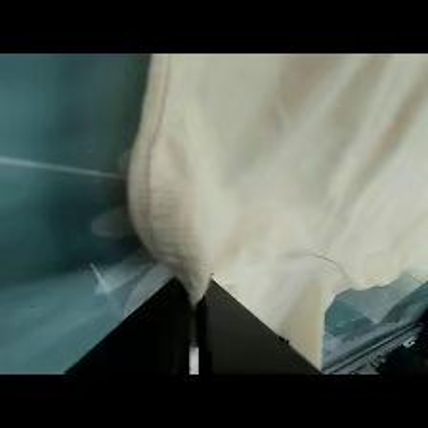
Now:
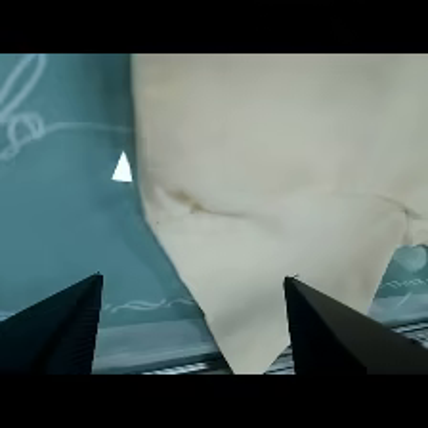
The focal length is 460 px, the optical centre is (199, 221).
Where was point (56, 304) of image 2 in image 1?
on the gripper
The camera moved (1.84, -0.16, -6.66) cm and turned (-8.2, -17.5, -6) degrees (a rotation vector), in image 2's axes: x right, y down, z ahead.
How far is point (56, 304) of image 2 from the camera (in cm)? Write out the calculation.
Same point in image 1: it moves with the camera, so can't triangulate
Depth ≈ 9.2 cm
